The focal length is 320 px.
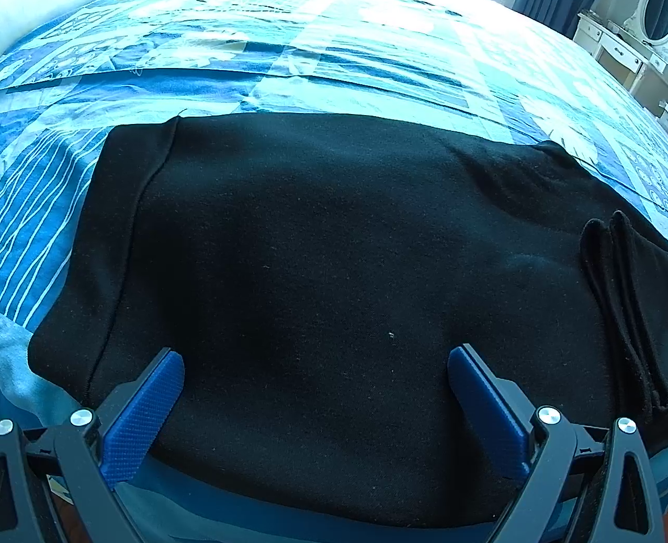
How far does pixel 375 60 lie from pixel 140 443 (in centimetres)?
35.0

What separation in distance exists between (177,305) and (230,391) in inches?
1.46

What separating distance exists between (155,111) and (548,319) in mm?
285

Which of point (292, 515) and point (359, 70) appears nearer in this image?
point (292, 515)

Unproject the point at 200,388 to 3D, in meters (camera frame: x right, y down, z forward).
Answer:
(-0.046, 0.042, 0.101)

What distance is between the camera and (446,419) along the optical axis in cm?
10.0

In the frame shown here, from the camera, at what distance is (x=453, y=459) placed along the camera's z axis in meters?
0.09

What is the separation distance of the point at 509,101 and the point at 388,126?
222 millimetres

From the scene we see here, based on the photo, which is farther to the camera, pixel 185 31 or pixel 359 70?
pixel 185 31

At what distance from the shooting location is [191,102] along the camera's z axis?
0.676 feet

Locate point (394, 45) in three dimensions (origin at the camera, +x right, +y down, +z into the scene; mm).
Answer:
(78, -272, 315)

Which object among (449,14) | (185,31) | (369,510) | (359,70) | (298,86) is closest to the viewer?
(369,510)

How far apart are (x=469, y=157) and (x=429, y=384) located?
12.6cm

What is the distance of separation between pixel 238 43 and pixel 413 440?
1.242 ft

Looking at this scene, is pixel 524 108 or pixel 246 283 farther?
pixel 524 108

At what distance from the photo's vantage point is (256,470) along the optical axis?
0.09m

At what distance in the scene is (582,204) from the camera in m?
0.17

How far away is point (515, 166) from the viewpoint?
17.1 cm

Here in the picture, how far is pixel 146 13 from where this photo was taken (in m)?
0.36

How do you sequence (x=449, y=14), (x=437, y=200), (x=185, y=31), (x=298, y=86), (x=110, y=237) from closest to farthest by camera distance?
(x=110, y=237), (x=437, y=200), (x=298, y=86), (x=185, y=31), (x=449, y=14)

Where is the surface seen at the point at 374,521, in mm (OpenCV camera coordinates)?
(15, 84, 83)

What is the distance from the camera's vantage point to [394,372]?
10.6 cm

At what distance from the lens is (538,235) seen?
0.15m
